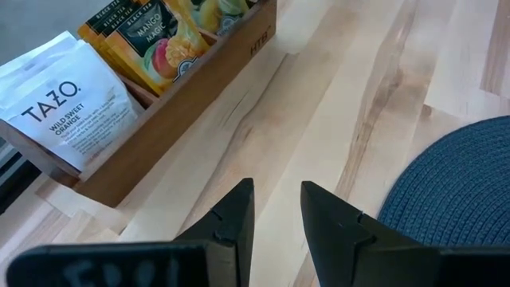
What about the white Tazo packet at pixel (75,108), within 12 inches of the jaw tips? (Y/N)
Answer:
Y.
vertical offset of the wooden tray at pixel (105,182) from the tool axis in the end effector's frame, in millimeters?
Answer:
Down: 33 millimeters.
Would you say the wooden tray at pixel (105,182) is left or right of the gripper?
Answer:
Left.
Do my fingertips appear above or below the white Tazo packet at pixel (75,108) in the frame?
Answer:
Below.
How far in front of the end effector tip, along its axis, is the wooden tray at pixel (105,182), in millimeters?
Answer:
67 millimeters.
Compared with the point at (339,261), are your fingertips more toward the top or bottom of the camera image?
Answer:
Top.
